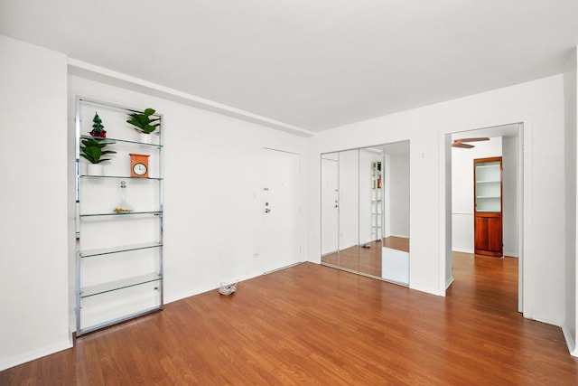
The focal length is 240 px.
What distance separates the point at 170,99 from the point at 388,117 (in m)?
3.27

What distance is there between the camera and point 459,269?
14.8 feet

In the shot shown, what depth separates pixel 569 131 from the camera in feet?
7.88

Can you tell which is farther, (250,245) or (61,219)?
(250,245)

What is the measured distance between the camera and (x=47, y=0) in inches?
64.2

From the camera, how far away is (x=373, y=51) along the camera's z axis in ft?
7.25

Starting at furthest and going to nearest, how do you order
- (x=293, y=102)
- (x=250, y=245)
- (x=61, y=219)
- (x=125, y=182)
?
(x=250, y=245) → (x=293, y=102) → (x=125, y=182) → (x=61, y=219)

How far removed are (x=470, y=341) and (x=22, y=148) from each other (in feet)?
14.5

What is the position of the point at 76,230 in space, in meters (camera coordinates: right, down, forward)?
(-2.07, 0.36, 2.37)

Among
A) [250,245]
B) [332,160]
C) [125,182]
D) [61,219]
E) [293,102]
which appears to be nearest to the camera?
[61,219]

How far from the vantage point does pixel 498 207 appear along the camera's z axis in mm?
5398

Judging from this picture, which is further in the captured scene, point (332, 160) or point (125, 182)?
point (332, 160)

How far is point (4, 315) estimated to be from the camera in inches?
78.8

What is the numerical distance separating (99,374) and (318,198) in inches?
157

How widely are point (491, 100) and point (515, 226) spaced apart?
3.73 meters

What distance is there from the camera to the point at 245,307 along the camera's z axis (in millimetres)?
3057

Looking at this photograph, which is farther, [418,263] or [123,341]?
[418,263]

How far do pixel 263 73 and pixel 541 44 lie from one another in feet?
8.22

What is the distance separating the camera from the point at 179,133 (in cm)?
331

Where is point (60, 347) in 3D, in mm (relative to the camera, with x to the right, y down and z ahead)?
(-2076, 1400, 2211)

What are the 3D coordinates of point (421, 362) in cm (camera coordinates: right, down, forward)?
(112, 143, 206)

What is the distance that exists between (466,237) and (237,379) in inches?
234

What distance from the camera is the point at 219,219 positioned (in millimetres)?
3727
